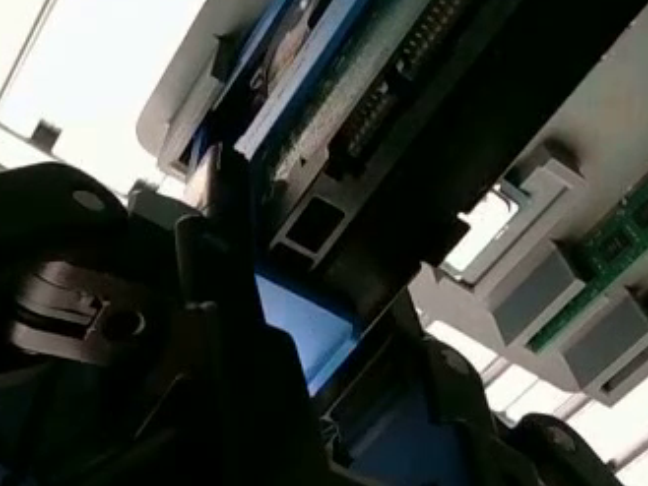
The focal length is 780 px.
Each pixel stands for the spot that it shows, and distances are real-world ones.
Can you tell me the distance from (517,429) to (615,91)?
6.62 inches

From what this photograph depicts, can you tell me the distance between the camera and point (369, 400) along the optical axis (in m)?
0.13

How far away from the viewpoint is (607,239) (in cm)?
27.8

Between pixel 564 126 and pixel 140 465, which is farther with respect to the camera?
pixel 564 126

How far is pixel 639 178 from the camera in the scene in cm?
28.0

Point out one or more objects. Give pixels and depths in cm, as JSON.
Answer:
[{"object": "disk", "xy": [440, 32], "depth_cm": 11.7}]

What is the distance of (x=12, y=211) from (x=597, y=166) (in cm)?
22.3

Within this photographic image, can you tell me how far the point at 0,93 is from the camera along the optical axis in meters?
0.26

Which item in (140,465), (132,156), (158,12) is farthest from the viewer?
(132,156)

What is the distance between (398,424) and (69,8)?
0.621 feet

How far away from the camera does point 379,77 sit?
122mm

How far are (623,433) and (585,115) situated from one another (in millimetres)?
155

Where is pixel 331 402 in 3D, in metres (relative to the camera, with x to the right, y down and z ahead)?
(0.001, 0.028, 0.139)

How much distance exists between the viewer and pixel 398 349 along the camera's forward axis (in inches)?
5.27

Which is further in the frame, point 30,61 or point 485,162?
point 30,61

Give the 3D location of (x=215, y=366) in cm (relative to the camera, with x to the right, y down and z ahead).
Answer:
(-1.2, 1.4, 8.6)

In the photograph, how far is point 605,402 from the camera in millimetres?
299

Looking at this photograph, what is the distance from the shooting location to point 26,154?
272mm
